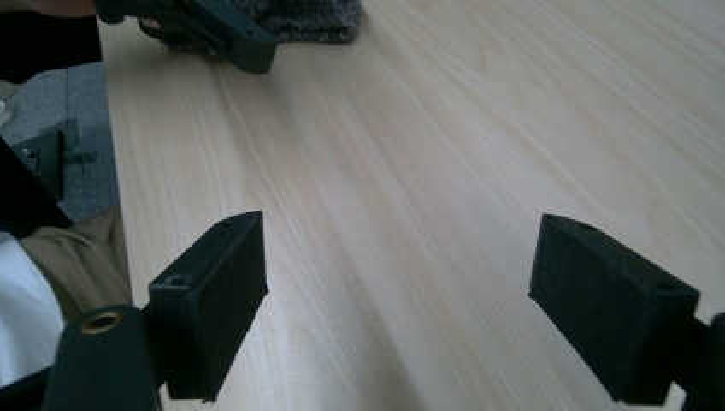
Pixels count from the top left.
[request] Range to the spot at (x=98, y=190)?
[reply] About 42.9 in.
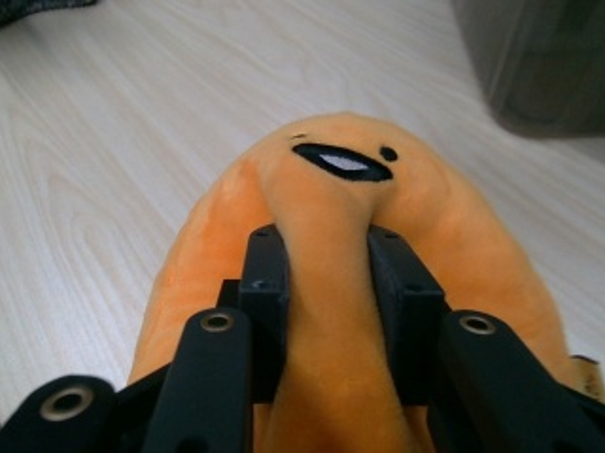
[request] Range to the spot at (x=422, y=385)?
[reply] About 3.1 in.
